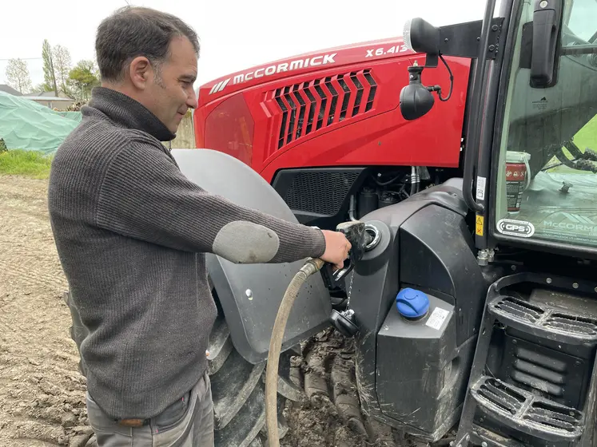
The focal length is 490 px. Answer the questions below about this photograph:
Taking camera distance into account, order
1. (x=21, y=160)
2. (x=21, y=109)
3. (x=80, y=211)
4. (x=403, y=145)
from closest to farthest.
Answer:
(x=80, y=211)
(x=403, y=145)
(x=21, y=160)
(x=21, y=109)

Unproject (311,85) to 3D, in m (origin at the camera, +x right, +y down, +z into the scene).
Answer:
(0.07, -0.74, 2.60)

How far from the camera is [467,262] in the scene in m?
1.74

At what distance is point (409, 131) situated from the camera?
2309 millimetres

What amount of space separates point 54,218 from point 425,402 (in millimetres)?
1281

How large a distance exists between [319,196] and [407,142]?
0.64 metres

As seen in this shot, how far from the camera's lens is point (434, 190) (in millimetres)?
2131

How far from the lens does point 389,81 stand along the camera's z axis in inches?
93.3

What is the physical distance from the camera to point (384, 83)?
7.80 ft

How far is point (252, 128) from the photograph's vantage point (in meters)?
2.91

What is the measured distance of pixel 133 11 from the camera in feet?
4.05

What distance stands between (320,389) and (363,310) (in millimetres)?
1031

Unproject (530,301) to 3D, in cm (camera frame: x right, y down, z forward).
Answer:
(82, 28, 173)

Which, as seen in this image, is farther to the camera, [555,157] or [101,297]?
[555,157]

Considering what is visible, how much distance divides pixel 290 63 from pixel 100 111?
66.3 inches

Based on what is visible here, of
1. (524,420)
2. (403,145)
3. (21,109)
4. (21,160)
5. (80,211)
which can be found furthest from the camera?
(21,109)

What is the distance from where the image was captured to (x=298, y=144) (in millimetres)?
2699

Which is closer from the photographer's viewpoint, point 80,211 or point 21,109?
point 80,211

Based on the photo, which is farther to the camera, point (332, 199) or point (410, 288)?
point (332, 199)

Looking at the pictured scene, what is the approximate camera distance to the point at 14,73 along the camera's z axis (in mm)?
50375

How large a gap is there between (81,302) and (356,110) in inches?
66.5

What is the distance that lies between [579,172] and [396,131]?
903 mm

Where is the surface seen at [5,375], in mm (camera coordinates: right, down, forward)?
(-1787, 927, 2984)
